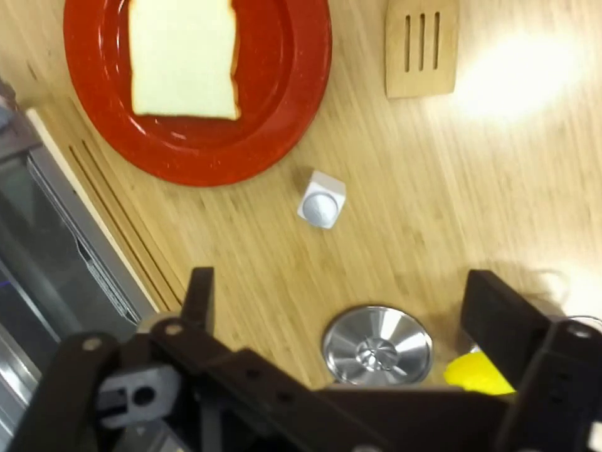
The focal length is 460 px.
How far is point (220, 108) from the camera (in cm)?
44.7
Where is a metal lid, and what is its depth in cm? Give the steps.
Pixel: (378, 343)
Edges: (322, 346), (431, 346)
Size in pixels = 431 - 322 = 109 px
Real size ~ 12.2 cm
Depth = focal length * real size / size in pixels = 460 * 12.2 / 109 = 51.5 cm
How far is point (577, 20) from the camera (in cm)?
37.0
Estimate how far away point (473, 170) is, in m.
0.434
